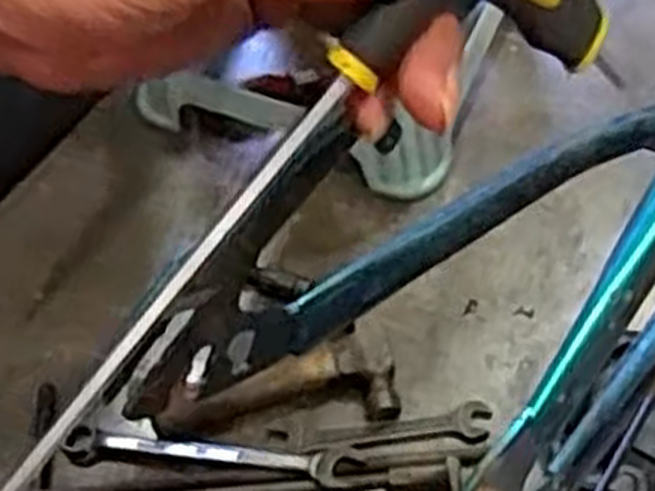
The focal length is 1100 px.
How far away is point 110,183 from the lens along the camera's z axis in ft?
3.200

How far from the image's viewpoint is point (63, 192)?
3.187 feet

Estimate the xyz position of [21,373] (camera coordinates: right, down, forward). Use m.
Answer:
(-0.226, 0.097, 0.859)

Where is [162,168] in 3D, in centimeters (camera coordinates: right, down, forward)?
(-13.7, -6.4, 97.2)

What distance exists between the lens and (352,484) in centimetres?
75.3

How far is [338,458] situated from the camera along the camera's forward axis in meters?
0.767

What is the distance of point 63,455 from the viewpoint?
0.801m

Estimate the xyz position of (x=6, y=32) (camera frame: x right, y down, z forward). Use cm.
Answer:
(-7.7, -5.2, 28.7)

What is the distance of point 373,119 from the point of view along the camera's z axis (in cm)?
29.2

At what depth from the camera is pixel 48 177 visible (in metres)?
0.972

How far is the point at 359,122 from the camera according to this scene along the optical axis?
0.291 metres

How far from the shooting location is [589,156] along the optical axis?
0.517 metres
